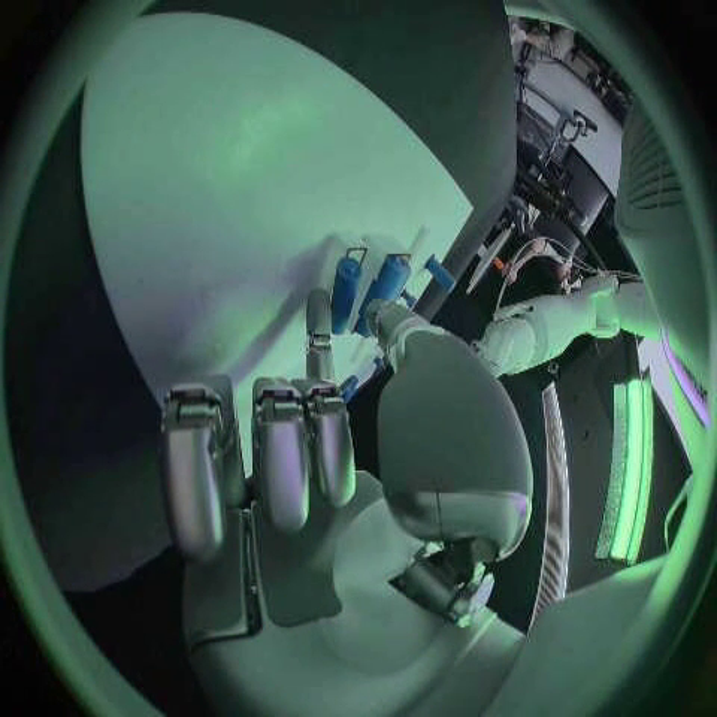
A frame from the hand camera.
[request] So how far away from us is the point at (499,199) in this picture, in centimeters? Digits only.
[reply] 35.3
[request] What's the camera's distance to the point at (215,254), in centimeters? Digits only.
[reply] 6.7
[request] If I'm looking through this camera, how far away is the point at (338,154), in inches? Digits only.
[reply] 3.0
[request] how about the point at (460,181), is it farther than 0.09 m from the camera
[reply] yes
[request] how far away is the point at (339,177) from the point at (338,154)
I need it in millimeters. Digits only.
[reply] 10
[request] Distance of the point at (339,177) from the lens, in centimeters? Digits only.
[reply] 8.6
